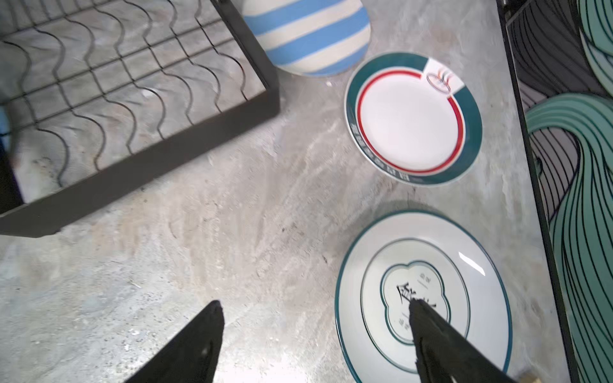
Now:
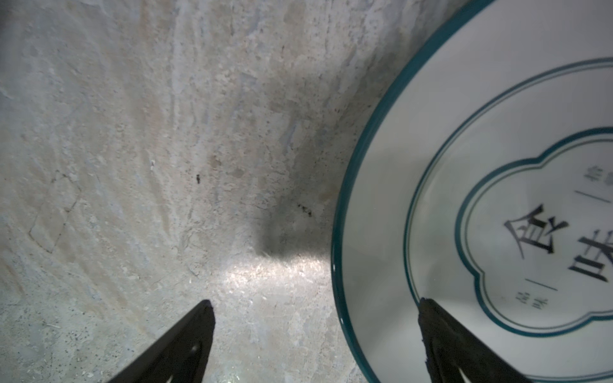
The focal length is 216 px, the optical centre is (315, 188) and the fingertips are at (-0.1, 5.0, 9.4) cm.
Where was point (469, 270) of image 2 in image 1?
[383, 304]
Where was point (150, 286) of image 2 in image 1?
[228, 275]
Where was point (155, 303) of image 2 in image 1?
[224, 287]
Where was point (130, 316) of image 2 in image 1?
[201, 291]
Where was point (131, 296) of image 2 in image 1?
[211, 278]
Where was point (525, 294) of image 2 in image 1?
[402, 320]
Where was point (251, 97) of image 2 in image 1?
[318, 208]
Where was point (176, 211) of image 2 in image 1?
[265, 240]
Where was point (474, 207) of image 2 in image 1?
[386, 278]
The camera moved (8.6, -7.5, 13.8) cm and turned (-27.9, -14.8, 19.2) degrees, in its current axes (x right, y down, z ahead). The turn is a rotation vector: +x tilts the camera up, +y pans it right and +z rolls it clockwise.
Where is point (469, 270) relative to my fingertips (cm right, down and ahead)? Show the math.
In image 1: (383, 304)
Lens distortion: small, but non-square pixels can throw off triangulation
Depth ~ 10.3 cm
Right of the camera ~ 7.4 cm
Down from the camera ~ 3.7 cm
Offset = (right, down, depth) - fingertips = (7.4, 3.7, 10.3) - (-0.1, 5.0, 9.4) = (7.5, -1.3, 0.9) cm
If I closed now, would that point be between the fingertips? no
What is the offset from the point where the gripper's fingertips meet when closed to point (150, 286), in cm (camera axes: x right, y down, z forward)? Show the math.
In image 1: (228, 275)
Lens distortion: small
Without the rotation = (228, 275) rotated by (27.9, 14.8, -19.2) degrees = (305, 177)
Disparity in x = 305 - 150 = 155 px
Pixels from centre = 305 - 315 = -10 px
Depth = (focal length * move right - pixels from centre * move ahead) / disparity = (216 * 8.6 - (-10) * 13.8) / 155 = (1857.6 - (-138)) / 155 = 1995.6 / 155 = 12.9 cm
Right of the camera ~ -9.9 cm
Down from the camera ~ 5.5 cm
Offset = (right, down, depth) - fingertips = (-9.9, 5.5, 12.9) - (-0.1, 5.0, 9.4) = (-9.8, 0.5, 3.5) cm
If I closed now, would that point be between the fingertips? no
